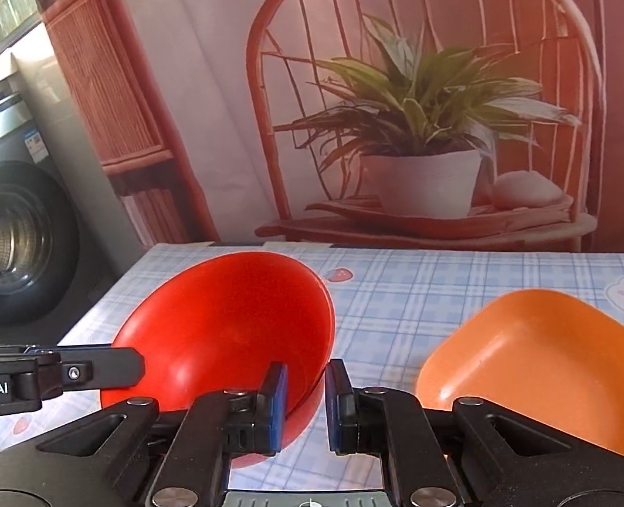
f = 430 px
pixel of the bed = not visible
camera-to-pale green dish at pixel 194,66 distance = can't see any pale green dish
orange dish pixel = 549,374
